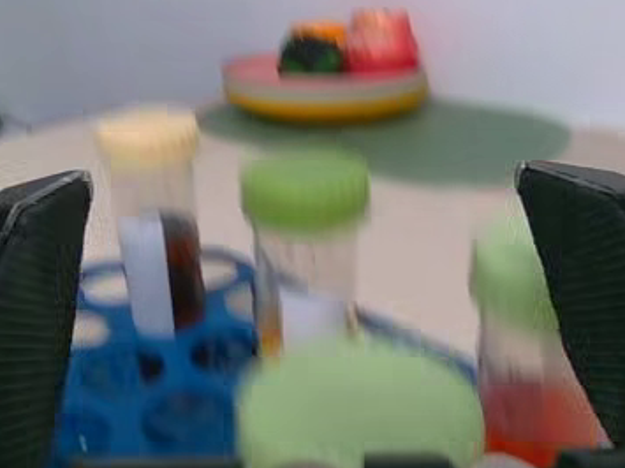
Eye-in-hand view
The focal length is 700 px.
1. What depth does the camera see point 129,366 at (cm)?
about 22.8 cm
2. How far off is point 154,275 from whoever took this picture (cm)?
about 23.1 cm
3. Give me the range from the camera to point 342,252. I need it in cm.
about 18.6 cm
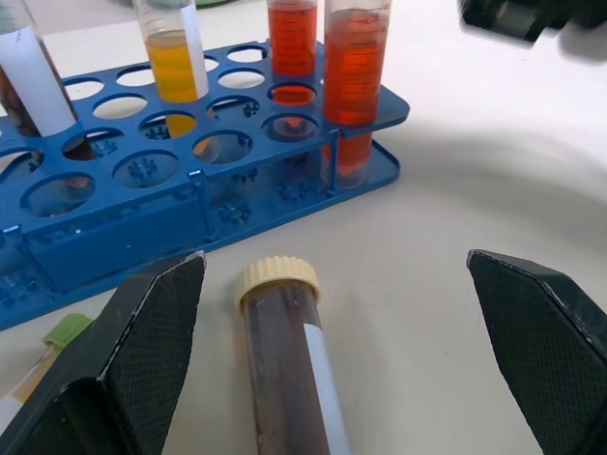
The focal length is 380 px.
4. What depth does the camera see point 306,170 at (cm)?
about 22.4 cm
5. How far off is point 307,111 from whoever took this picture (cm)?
about 20.1 cm
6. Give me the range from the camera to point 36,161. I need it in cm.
about 18.4 cm
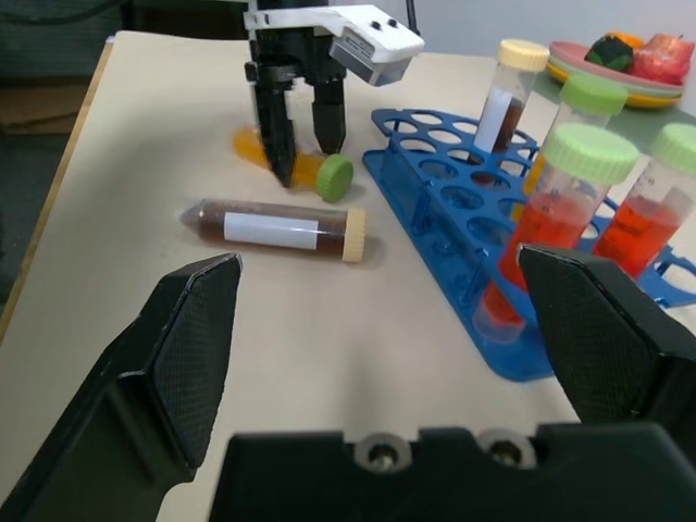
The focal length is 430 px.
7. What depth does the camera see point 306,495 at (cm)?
about 4.3 cm
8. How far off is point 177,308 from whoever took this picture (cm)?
about 7.0 cm
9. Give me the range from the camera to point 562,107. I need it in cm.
about 23.7 cm
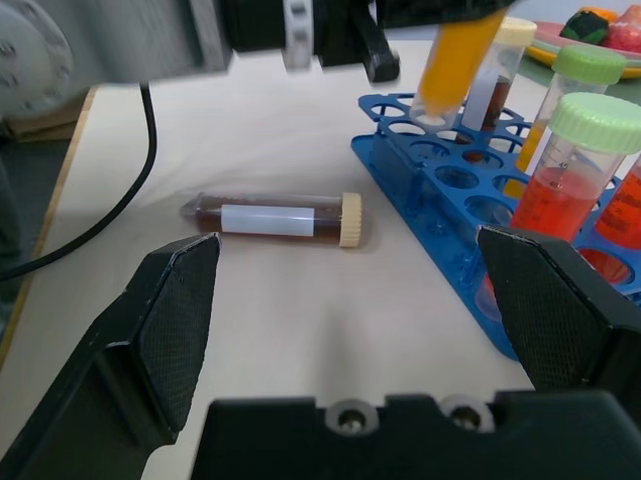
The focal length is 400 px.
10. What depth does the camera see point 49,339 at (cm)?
about 18.7 cm
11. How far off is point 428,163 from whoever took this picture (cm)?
about 25.5 cm
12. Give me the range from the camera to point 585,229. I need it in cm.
about 21.1 cm
